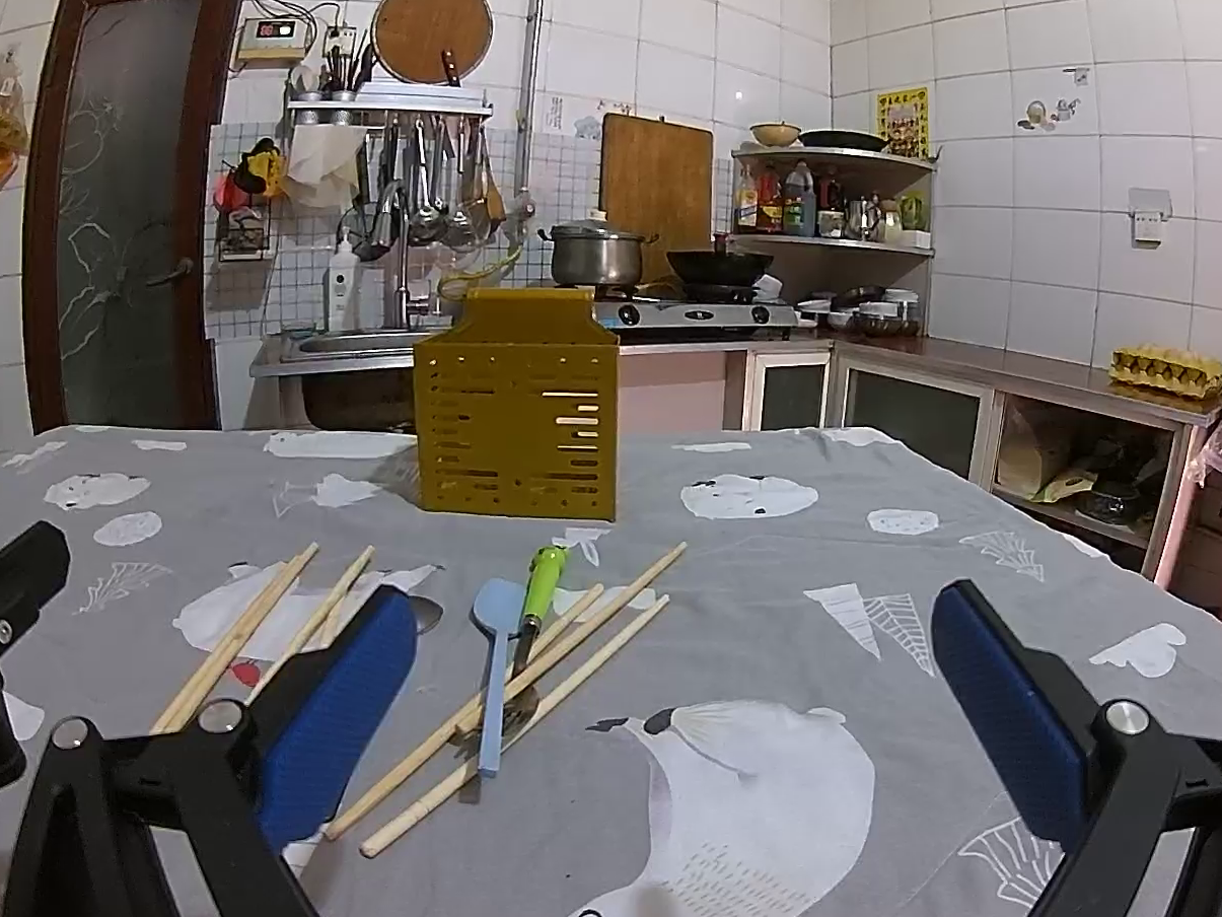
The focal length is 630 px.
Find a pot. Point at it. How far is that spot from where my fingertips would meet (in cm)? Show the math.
Where the fingertips would meet: pixel (675, 574), depth ≈ 12.9 cm
Pot: pixel (592, 251), depth ≈ 153.2 cm
Forward = object depth - fingertip depth = 153.2 - 12.9 = 140.3 cm
Right of the fingertips ≈ -19.7 cm
Down from the fingertips ≈ -41.5 cm
Straight-line distance = √(forward² + right² + down²) = √(140.3² + (-19.7)² + (-41.5)²) = 147.6 cm
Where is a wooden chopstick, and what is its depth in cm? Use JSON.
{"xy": [350, 576], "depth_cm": 32.3}
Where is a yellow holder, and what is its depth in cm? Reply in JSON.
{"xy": [518, 383], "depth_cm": 43.2}
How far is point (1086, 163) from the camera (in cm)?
151.7
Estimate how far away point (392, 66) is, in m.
1.454
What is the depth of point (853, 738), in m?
0.224
